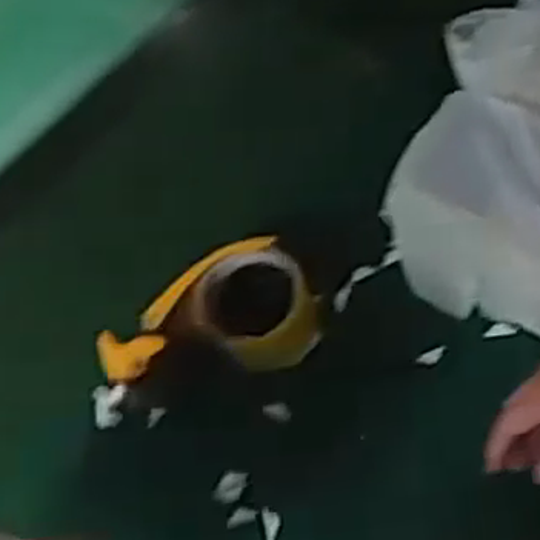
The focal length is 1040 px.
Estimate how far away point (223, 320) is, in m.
0.809
